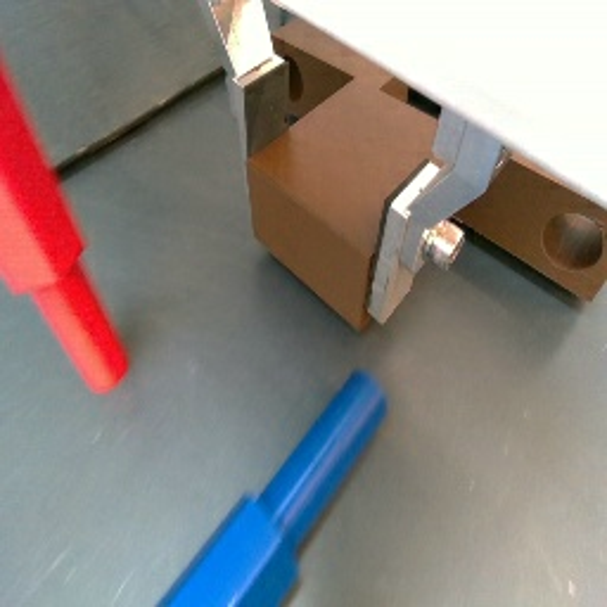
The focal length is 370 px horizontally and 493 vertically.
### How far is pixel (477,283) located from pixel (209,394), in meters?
0.117 m

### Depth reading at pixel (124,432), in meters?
0.129 m

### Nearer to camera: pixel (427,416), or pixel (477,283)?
pixel (427,416)

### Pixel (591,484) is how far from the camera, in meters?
0.116 m

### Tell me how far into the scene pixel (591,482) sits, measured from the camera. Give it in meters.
0.117 m

